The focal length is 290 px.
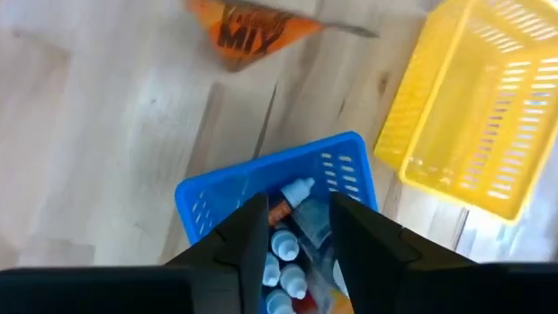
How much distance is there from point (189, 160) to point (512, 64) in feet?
0.901

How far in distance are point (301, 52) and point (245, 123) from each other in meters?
0.067

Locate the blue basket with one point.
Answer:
[260,192]

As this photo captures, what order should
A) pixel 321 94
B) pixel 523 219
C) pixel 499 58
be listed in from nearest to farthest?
pixel 321 94
pixel 499 58
pixel 523 219

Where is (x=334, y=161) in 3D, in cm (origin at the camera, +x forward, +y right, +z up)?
(20.7, 3.9, -0.3)

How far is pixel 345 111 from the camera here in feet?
0.763

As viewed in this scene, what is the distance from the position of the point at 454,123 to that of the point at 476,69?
0.050 metres

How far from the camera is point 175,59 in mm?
198

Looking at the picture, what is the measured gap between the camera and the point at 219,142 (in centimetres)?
21.2

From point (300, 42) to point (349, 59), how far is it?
4.2cm

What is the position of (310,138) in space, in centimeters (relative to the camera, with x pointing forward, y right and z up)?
(22.9, 2.5, 1.5)

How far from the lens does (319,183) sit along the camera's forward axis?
229mm

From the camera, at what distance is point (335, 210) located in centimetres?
9.9

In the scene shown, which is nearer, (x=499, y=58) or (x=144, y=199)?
(x=144, y=199)

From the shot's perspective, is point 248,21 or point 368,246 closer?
point 368,246

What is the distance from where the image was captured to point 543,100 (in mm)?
222

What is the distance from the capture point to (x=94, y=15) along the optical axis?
18.4cm

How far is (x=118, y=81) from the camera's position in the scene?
0.629 feet
